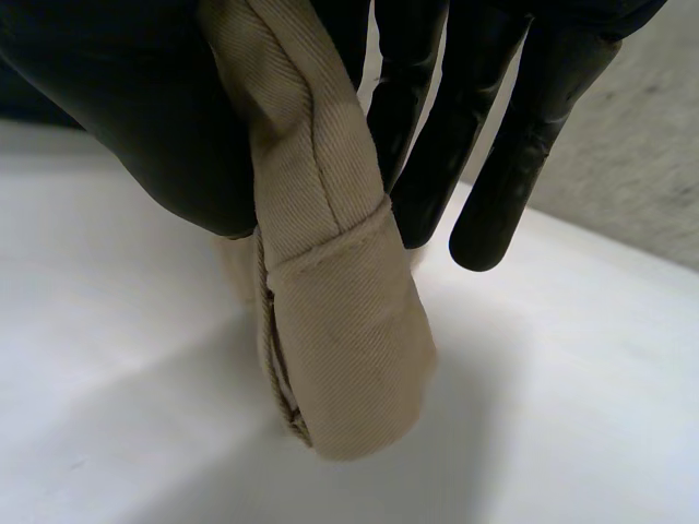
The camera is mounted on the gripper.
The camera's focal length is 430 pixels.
(1) If I'm looking through this camera, how far away is the spot at x=649, y=188?
Solution: Around 48.7 cm.
(2) How far would I have to move to get from the spot at x=600, y=318 to the spot at x=664, y=123 in a straight line?
Solution: Around 35.6 cm.
(3) What's the depth to the spot at x=655, y=236?
Solution: Around 49.1 cm.
(4) Estimate the extra distance from the camera to the spot at x=619, y=180 compared with the spot at x=600, y=318.
Solution: Around 25.9 cm.
